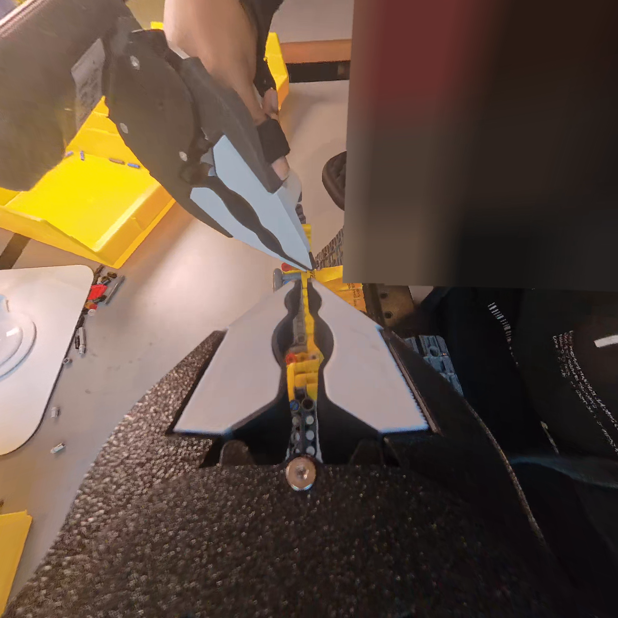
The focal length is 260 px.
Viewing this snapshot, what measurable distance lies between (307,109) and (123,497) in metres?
0.62

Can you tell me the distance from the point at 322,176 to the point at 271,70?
232 mm

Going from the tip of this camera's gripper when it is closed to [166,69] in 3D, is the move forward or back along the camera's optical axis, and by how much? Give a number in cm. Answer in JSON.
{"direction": "back", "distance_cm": 2.4}

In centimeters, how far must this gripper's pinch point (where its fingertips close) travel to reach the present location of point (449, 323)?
17.1

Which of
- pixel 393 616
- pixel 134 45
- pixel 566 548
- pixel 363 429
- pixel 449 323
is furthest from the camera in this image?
pixel 449 323

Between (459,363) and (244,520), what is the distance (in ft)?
0.81

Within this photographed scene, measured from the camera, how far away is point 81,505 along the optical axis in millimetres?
51

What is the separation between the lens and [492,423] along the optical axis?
213 millimetres

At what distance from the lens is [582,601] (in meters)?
0.16

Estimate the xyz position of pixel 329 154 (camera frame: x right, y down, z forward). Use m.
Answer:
(0.035, -0.262, 0.439)

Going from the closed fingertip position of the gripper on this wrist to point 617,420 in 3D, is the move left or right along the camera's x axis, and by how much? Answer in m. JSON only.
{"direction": "right", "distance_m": 0.162}

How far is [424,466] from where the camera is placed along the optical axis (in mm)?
57

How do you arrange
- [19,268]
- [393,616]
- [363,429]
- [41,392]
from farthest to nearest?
[19,268] → [41,392] → [363,429] → [393,616]

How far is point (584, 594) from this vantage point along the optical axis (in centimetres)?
16.0

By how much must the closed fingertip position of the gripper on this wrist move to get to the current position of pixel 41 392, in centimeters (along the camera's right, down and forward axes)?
(-28.9, 10.4, 12.8)

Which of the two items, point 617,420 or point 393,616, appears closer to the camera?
point 393,616

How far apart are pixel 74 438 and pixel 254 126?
331mm

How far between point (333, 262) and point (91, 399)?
11.53 inches

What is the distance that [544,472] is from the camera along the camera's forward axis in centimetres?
17.7

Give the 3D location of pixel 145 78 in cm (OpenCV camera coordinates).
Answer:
(-8.6, -12.2, 13.7)

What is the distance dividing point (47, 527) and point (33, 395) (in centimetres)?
12.9

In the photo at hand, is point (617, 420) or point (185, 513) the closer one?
point (185, 513)

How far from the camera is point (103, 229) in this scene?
15.09 inches

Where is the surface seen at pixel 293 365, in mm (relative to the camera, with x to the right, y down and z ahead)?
(-10, 37, 170)

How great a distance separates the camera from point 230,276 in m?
0.34

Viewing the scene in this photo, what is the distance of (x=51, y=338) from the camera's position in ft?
1.01

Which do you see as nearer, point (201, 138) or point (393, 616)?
point (393, 616)
